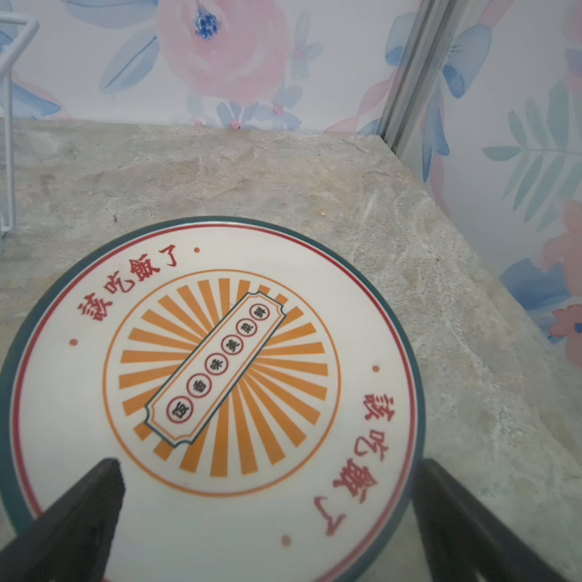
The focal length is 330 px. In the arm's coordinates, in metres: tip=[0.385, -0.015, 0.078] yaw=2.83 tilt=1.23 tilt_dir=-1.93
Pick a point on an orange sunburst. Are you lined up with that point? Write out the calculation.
Orange sunburst: pixel (219, 448)
Going straight down, the gripper lands at: (251, 509)
Error right in the picture ≈ -0.014 m
Error up in the picture ≈ 0.021 m
Picture right, in the arm's axes = (cos(yaw), sin(yaw)) = (cos(2.83), sin(2.83)) = (-0.952, 0.307)
Picture up, in the arm's axes = (-sin(yaw), cos(yaw)) = (-0.307, -0.952)
Move = error right × picture right + error up × picture up = -0.014 × (-0.952, 0.307) + 0.021 × (-0.307, -0.952) = (0.007, -0.024) m
New position = tip + move = (0.385, -0.015) + (0.007, -0.024) = (0.392, -0.039) m
Length of the move = √(0.007² + (-0.024)²) = 0.025 m
Lined up (within 0.02 m)? 0.025 ≥ 0.02, so no
